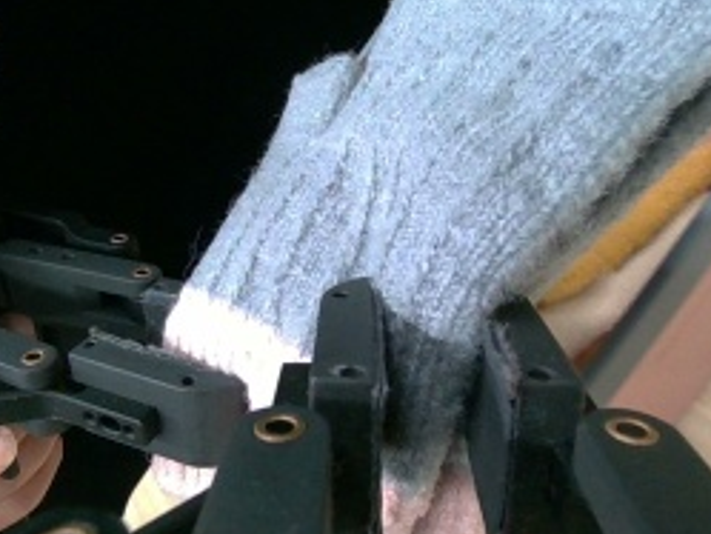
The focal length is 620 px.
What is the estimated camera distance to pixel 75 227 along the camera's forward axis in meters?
0.195

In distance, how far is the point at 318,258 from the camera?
0.111m

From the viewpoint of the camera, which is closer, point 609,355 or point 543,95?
point 543,95

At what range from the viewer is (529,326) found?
0.083 m

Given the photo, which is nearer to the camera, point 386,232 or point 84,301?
point 386,232

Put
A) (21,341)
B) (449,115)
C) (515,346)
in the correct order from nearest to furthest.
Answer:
1. (515,346)
2. (449,115)
3. (21,341)

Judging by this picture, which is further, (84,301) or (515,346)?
(84,301)

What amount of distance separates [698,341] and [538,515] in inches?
5.78

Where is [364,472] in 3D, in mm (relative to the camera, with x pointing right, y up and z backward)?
(1, -24, -71)

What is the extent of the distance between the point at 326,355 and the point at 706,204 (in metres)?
0.127

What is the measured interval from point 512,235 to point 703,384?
172 millimetres

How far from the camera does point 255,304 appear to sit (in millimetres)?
125

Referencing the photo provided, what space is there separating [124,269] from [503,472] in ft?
0.451

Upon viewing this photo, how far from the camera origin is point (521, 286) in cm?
8.7

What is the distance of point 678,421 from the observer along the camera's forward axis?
219 mm

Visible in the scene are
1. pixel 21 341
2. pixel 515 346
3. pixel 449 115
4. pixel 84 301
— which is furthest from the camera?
pixel 84 301

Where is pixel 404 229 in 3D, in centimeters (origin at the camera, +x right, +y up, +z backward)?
(0.8, 0.6, -9.7)

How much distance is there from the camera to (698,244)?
0.157m

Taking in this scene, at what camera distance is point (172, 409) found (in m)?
0.135

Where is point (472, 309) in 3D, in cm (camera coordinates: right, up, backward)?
(1.6, -0.6, -8.6)

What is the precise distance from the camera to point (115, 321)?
18.2 cm

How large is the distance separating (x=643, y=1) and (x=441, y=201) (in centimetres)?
3.8

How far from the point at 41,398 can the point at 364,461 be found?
0.093m
